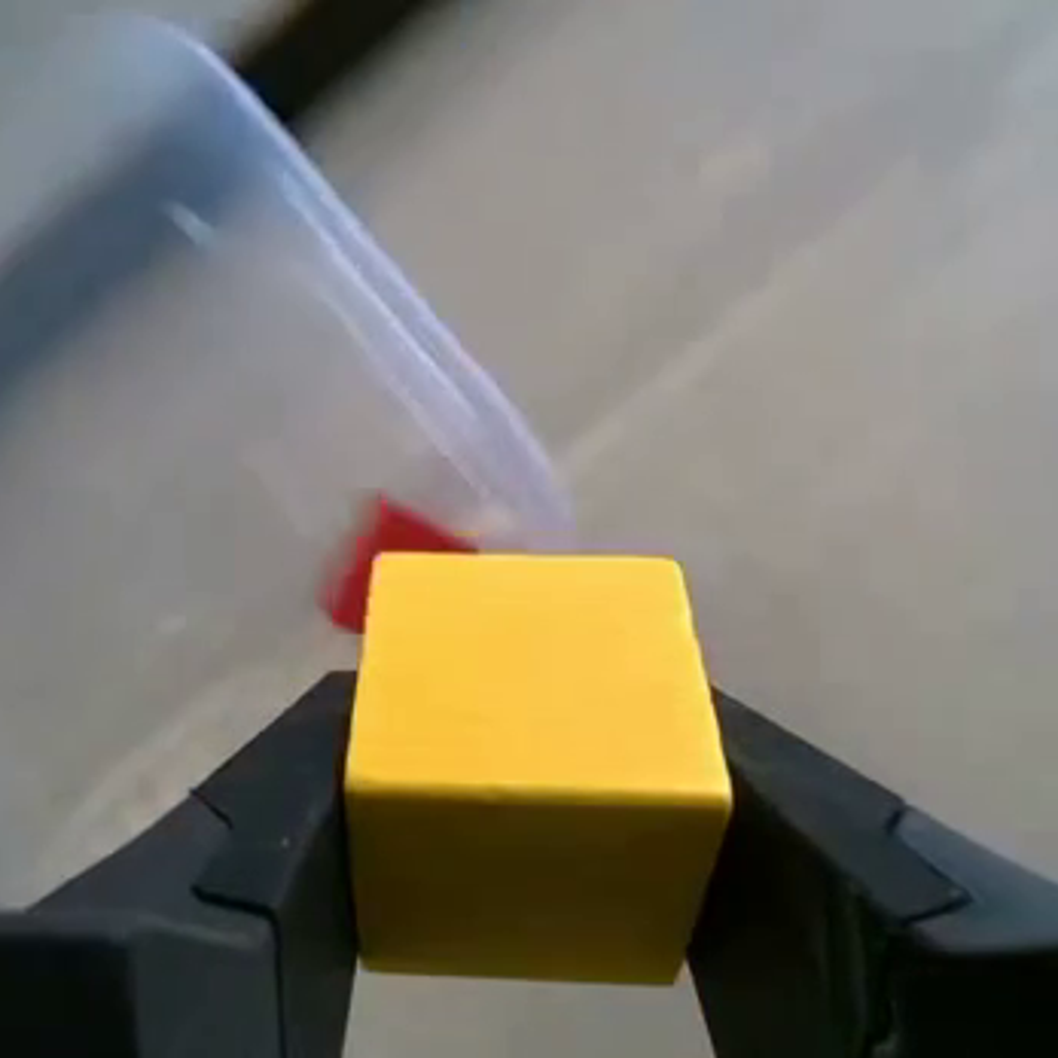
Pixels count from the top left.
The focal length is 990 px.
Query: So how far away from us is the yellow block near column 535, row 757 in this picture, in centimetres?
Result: 7.7 centimetres
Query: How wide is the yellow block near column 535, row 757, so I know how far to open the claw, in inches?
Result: 1.1 inches
